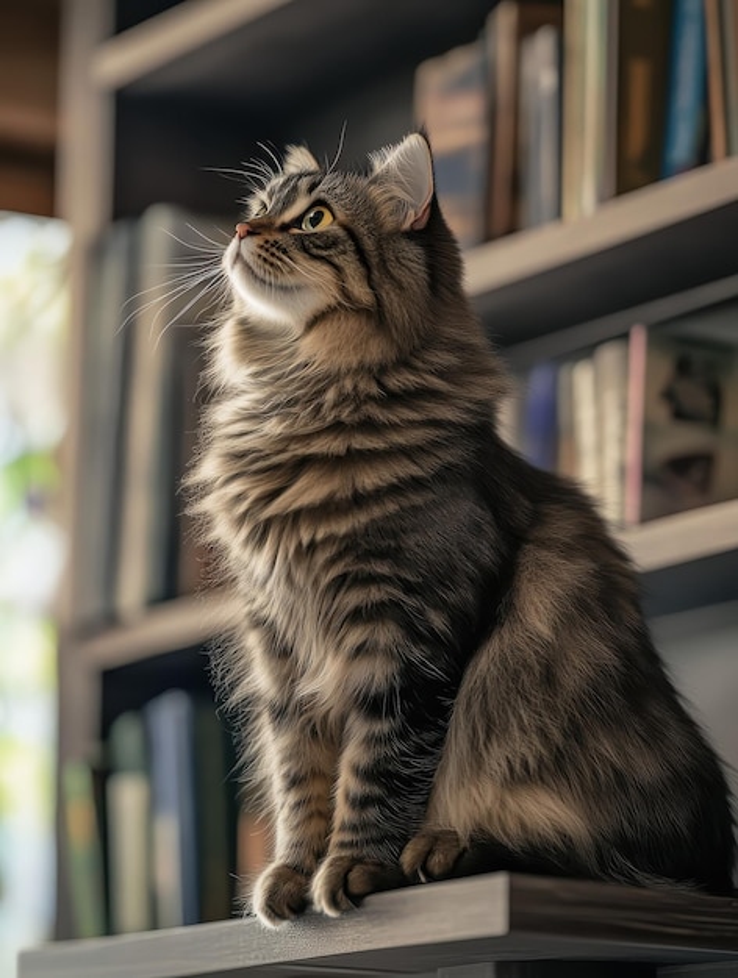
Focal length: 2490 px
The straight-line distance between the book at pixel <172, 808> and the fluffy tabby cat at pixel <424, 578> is 1.8 feet.
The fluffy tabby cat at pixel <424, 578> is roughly 0.8 feet across.
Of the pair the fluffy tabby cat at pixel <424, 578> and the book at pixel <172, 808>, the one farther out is the book.
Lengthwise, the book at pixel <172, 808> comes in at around 0.6 feet.
